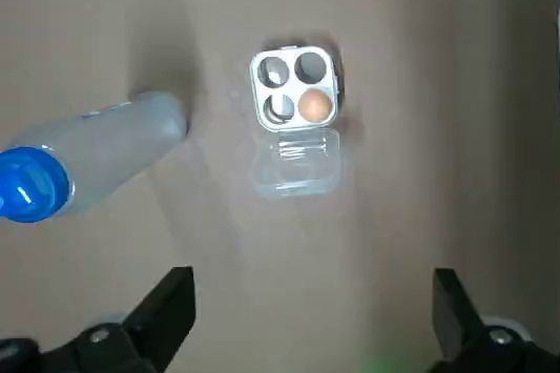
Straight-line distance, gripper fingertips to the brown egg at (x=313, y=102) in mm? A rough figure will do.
352
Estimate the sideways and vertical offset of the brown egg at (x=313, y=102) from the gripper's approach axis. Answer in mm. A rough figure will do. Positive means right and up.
-27, 56
